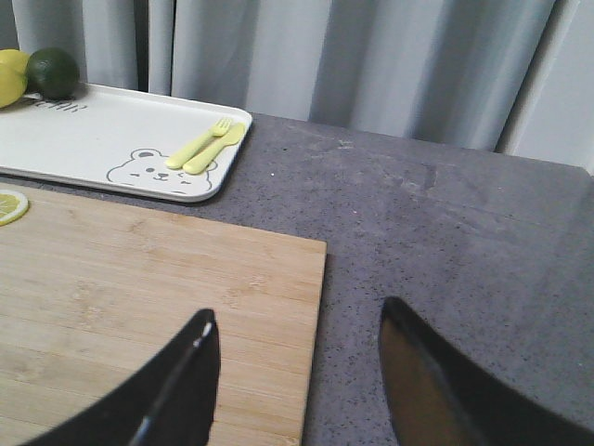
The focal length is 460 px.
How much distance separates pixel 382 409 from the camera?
1.016 feet

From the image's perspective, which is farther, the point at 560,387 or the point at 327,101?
the point at 327,101

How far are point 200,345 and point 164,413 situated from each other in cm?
2.2

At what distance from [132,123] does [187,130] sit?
0.243 ft

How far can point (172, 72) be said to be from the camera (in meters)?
0.730

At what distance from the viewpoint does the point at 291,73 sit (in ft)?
2.364

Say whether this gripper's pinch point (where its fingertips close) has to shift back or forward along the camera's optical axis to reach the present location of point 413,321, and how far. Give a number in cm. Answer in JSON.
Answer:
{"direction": "back", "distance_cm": 1.8}

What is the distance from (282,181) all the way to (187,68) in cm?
29.3

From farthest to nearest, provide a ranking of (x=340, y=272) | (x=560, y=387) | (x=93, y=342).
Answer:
(x=340, y=272)
(x=560, y=387)
(x=93, y=342)

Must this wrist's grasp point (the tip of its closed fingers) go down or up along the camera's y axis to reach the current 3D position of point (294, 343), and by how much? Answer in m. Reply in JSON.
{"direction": "down", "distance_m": 0.061}

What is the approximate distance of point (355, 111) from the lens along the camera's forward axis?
74.4 centimetres

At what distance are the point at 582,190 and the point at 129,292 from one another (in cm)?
60.6

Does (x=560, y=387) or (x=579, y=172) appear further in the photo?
(x=579, y=172)

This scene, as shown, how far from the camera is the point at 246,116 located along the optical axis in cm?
68.1

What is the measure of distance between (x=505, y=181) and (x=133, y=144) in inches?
19.60

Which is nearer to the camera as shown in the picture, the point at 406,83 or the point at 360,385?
the point at 360,385

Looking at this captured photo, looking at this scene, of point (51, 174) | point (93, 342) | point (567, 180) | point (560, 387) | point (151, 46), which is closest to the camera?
point (93, 342)

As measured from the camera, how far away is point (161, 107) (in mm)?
687

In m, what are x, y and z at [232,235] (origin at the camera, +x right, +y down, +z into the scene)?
(-0.057, 0.022, 0.423)

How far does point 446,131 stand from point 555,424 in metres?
0.727

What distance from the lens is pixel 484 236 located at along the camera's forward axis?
1.673ft

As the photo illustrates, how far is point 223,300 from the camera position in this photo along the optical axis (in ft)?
1.157

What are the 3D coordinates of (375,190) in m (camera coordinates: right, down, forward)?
(0.101, -0.026, 0.568)

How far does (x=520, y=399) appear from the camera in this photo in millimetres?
70

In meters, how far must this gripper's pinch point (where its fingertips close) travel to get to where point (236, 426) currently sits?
0.183

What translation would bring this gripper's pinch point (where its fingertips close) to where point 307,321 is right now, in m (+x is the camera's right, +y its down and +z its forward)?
(0.007, 0.050, 0.230)

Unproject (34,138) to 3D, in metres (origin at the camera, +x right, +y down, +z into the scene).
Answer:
(-0.309, -0.087, 0.549)
